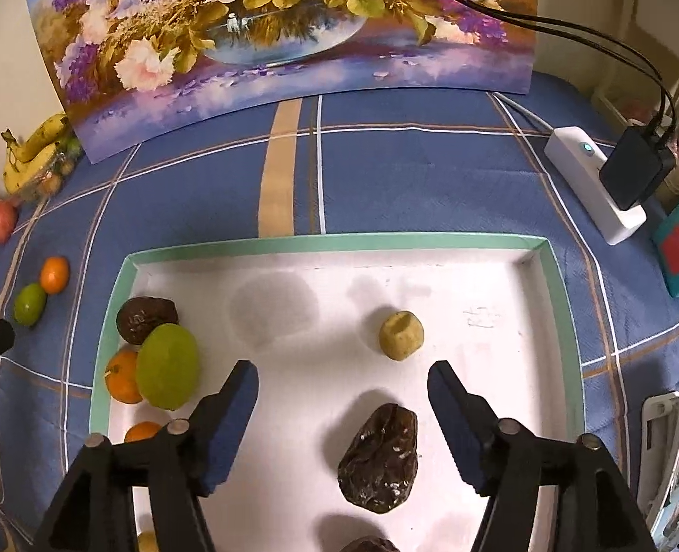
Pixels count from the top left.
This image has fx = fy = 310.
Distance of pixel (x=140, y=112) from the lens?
Roughly 276 millimetres
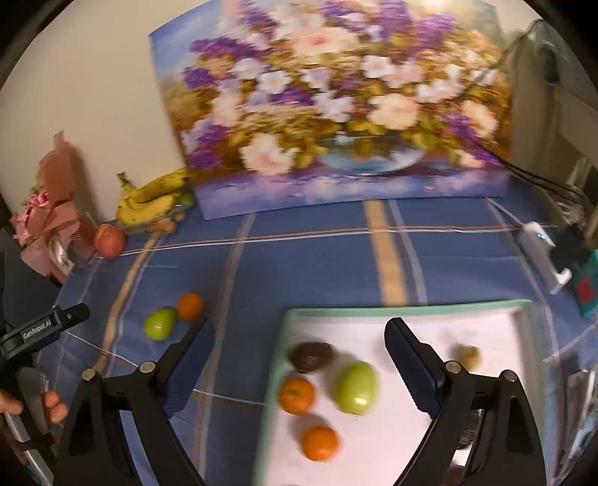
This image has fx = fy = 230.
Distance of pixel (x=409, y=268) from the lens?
Roughly 253 millimetres
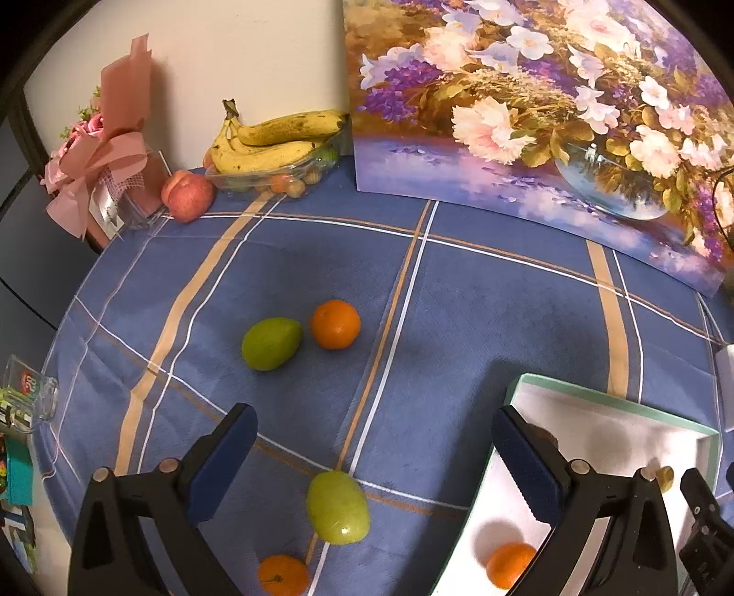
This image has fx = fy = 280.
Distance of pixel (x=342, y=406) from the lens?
Roughly 202 millimetres
